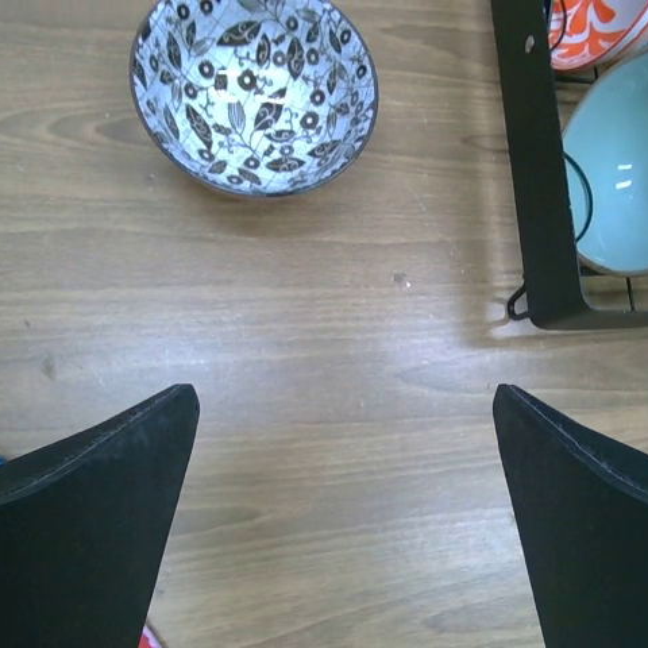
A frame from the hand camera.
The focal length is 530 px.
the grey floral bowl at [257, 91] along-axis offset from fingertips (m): 0.214
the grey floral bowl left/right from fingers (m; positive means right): -0.056
